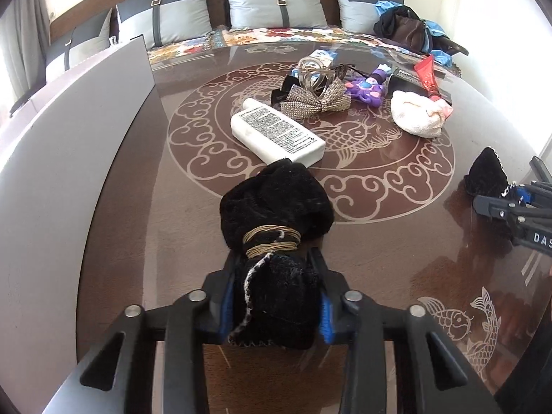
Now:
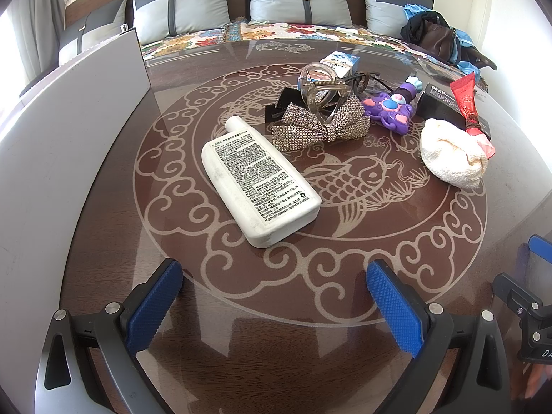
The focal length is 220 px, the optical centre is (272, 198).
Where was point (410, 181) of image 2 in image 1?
[387, 135]
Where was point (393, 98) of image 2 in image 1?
[367, 81]
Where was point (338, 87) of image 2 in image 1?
[326, 72]
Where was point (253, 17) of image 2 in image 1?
[234, 24]
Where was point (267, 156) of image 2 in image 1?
[282, 120]
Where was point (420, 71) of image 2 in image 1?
[392, 61]
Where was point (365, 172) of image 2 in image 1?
[352, 130]
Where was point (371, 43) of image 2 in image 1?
[346, 41]
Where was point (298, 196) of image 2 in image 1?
[309, 140]
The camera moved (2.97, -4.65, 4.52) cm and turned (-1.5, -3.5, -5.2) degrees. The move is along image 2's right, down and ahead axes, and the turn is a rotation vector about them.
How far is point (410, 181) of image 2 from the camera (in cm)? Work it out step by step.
Same point in image 1: (387, 135)
Lens distortion: too large to triangulate
Depth ~ 15.1 cm
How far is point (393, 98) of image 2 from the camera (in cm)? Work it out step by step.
Same point in image 1: (367, 81)
Lens distortion: too large to triangulate
Depth ~ 19.2 cm
